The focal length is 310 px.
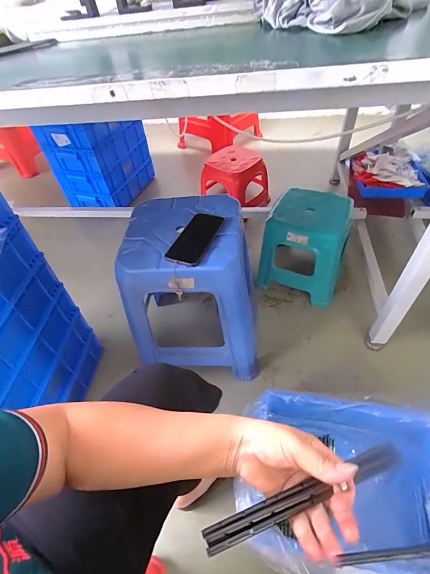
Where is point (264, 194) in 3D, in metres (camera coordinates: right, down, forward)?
(0.226, -0.415, 1.404)

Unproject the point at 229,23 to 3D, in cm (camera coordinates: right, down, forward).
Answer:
(2.7, -48.5, 58.9)

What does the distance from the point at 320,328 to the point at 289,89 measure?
0.759 meters

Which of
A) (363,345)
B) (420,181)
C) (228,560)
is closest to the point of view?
(228,560)

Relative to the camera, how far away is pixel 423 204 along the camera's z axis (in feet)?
3.643

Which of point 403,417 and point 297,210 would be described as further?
point 297,210

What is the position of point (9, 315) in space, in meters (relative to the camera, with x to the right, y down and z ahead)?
(-0.435, 0.062, 0.640)

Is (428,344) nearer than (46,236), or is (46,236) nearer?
(428,344)

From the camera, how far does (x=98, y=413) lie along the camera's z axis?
33.7 cm

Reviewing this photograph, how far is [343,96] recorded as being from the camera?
1.371ft

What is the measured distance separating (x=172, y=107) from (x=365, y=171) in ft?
3.142

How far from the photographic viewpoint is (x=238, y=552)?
64.2cm

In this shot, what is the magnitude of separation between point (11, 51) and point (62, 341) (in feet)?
2.112

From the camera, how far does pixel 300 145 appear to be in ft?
5.551

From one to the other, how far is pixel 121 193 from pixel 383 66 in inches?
55.68

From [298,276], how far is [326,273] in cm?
9.0

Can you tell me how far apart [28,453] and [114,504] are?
175 mm

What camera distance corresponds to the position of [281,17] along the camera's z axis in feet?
1.639

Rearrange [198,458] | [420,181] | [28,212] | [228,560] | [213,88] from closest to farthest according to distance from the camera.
1. [198,458]
2. [213,88]
3. [228,560]
4. [420,181]
5. [28,212]

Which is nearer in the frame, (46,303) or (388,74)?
(388,74)

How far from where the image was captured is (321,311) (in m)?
1.026

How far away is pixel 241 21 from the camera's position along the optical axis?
22.85 inches

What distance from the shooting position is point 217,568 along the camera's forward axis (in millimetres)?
628
